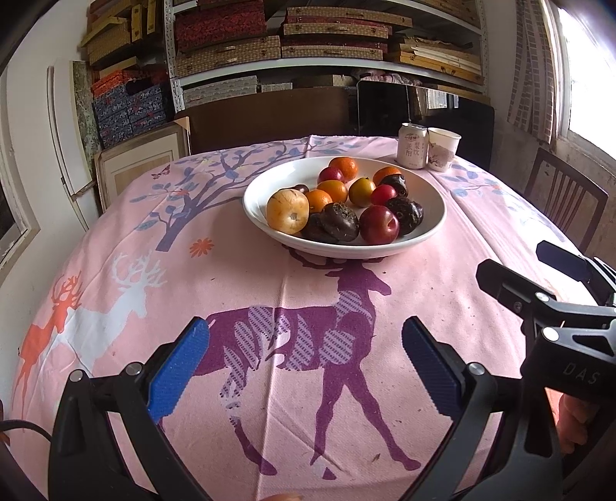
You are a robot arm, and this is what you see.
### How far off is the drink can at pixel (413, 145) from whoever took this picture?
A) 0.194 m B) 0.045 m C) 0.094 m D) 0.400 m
D)

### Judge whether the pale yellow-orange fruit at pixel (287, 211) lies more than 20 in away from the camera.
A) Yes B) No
B)

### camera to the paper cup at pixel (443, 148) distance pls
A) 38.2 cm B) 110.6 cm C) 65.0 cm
A)

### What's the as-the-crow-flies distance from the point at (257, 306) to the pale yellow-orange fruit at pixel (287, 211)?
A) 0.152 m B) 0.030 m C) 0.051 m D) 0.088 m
D)

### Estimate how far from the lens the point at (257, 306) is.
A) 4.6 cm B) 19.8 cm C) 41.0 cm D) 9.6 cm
B)

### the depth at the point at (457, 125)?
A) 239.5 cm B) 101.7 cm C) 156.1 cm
B)

